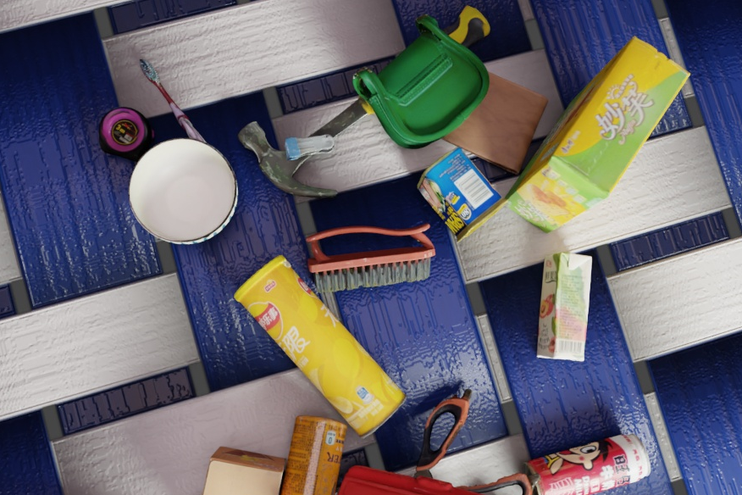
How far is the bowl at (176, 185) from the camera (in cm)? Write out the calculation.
Edge pixels: (128, 192), (238, 192)
Actual size ~ 12.3 cm
Size in the image = 238 - 128 = 110 px
Focal length ~ 780 px
Distance from the camera = focal length * actual size / size in the image = 780 * 12.3 / 110 = 87.2 cm
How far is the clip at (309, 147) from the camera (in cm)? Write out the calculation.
Edge pixels: (284, 149), (334, 145)
Actual size ~ 5.6 cm
Size in the image = sqrt((334 - 284)**2 + (149 - 145)**2) = 50 px
Distance from the camera = focal length * actual size / size in the image = 780 * 5.6 / 50 = 87.4 cm
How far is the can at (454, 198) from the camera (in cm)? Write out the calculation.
Edge pixels: (430, 166), (476, 222)
Actual size ~ 8.3 cm
Size in the image = sqrt((476 - 430)**2 + (222 - 166)**2) = 72 px
Distance from the camera = focal length * actual size / size in the image = 780 * 8.3 / 72 = 89.9 cm
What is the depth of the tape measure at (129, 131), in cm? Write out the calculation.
Edge pixels: (98, 134), (153, 134)
Actual size ~ 6.3 cm
Size in the image = 153 - 98 = 55 px
Distance from the camera = focal length * actual size / size in the image = 780 * 6.3 / 55 = 89.3 cm
